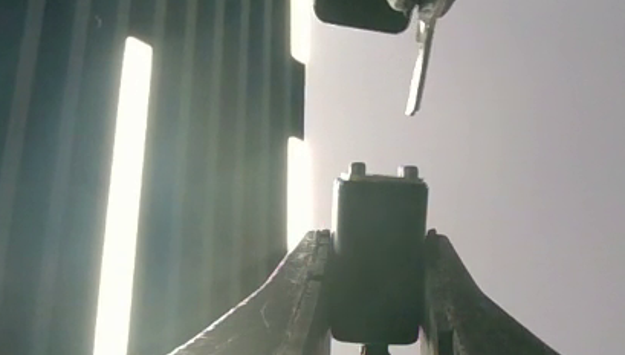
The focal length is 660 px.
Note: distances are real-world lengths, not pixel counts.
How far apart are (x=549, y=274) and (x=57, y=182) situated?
5.508ft

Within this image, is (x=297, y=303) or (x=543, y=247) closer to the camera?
(x=297, y=303)

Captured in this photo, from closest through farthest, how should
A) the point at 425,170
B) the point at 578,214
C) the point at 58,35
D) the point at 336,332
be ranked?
the point at 336,332 < the point at 578,214 < the point at 425,170 < the point at 58,35

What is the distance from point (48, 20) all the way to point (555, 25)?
1815mm

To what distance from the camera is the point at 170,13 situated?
8.597 ft

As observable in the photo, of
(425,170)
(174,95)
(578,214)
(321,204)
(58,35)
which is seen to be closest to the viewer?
(578,214)

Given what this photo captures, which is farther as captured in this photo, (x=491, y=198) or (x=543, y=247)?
(x=491, y=198)

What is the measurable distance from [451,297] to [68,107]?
7.266 ft

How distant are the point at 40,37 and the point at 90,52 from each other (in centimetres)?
18.1

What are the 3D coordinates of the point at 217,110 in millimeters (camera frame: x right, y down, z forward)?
(-372, -268, 2716)

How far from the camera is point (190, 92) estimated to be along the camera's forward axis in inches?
102.88

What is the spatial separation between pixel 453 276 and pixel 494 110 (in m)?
0.80

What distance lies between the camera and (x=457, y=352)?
83mm

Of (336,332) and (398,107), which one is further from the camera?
(398,107)

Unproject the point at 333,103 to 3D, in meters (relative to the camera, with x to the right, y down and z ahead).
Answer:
(0.036, -0.117, 1.043)

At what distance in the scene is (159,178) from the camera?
7.883 ft

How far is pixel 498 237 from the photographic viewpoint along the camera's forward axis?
825mm

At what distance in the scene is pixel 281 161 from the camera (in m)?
2.97

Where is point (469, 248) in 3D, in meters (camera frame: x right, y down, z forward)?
(0.206, 0.093, 0.846)

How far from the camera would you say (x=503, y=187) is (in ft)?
2.75

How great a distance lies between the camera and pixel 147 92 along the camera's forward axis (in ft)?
8.01

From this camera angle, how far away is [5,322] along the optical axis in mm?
1878

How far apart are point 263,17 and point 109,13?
85.6 cm
